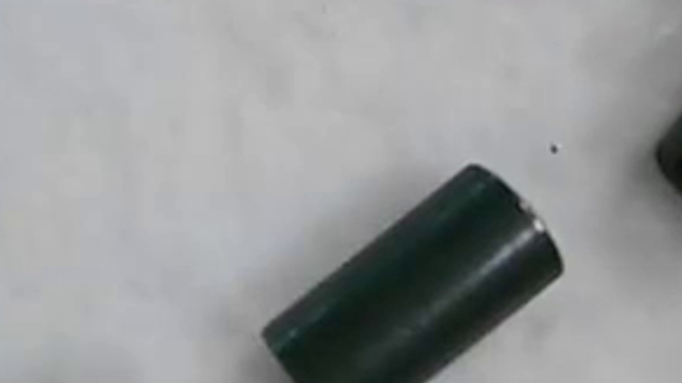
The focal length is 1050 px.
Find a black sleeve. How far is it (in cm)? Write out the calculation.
Pixel: (414, 302)
Endpoints: (372, 243), (458, 353)
Size in the image = √((458 - 372)² + (353 - 243)²) = 140 px
Real size ≈ 1.9 cm
Depth = focal length × real size / size in the image = 1050 × 1.9 / 140 = 14.2 cm
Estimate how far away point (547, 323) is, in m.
0.149
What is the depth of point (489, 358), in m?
0.151
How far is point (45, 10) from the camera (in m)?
0.160
